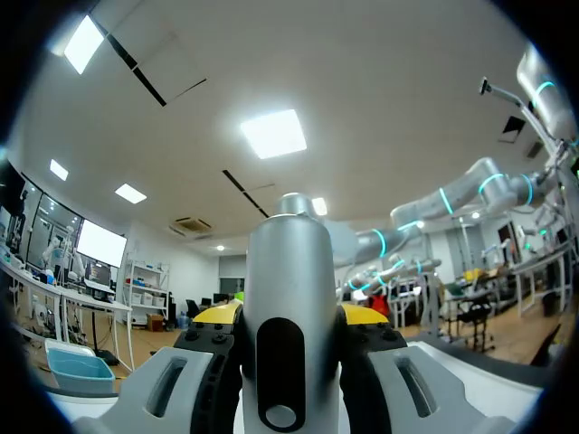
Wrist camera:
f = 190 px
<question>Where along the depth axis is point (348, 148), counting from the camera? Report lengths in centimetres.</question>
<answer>~218.1 centimetres</answer>
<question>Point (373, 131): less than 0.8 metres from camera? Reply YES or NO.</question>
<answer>NO</answer>
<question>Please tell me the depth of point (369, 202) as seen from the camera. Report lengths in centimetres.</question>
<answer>~338.4 centimetres</answer>
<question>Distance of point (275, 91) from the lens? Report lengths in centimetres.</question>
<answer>~145.2 centimetres</answer>
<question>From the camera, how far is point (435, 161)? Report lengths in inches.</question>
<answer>~86.7 inches</answer>
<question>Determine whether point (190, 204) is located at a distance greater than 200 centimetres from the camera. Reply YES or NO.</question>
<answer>YES</answer>
